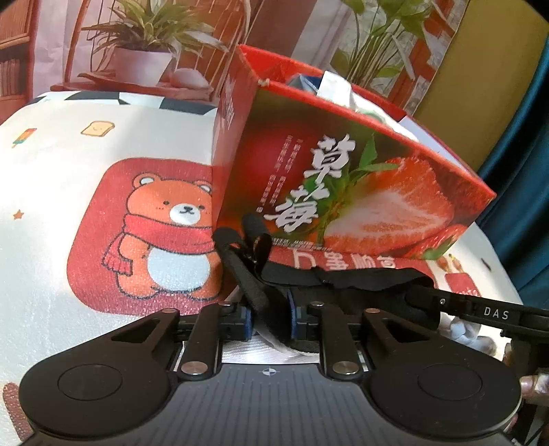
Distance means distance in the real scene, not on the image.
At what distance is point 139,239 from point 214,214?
62mm

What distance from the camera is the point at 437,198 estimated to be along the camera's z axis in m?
0.20

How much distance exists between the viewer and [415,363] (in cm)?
5.5

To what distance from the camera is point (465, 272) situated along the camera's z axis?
0.30m

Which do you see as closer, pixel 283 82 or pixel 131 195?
pixel 131 195

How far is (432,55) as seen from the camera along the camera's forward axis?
0.44 metres

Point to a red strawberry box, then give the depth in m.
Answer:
(343, 178), 0.171 m

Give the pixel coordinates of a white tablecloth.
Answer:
(51, 206)

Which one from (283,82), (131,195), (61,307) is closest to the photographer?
(61,307)

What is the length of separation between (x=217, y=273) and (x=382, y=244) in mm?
162

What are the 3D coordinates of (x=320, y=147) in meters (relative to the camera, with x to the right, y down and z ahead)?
(0.032, -0.052, 0.150)

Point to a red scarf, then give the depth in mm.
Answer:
(168,240), 185 mm

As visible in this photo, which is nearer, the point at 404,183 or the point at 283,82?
the point at 404,183

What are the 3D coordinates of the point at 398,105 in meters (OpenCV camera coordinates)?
(0.349, -0.337, 0.564)

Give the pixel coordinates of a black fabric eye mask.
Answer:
(343,281)

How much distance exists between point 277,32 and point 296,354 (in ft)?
1.84

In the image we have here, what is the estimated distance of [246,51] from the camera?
0.26 m

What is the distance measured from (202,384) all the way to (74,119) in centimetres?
37.6

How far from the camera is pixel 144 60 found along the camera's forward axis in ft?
1.34

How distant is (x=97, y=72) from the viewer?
1.286 feet

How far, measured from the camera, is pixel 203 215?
0.21 metres
